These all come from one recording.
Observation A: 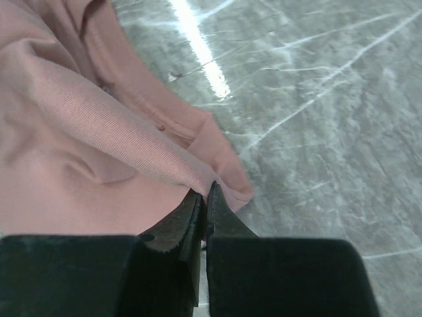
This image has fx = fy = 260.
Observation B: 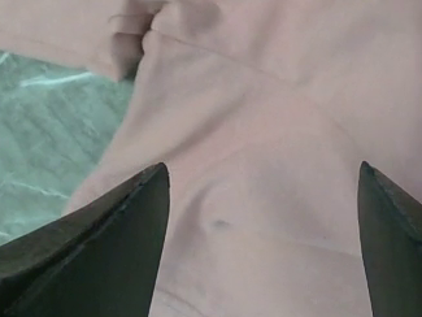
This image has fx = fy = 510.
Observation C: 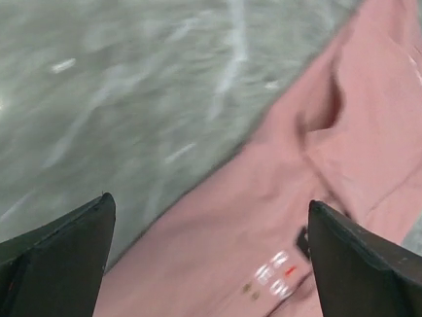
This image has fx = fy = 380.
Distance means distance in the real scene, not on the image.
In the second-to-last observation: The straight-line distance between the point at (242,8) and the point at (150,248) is 127 mm.
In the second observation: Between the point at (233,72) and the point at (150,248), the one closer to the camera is the point at (150,248).
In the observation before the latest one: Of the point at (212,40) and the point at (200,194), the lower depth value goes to the point at (212,40).
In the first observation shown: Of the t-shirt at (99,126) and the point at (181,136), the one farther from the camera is the point at (181,136).
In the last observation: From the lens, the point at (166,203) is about 299 mm away.
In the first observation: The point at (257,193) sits 229 mm from the camera.
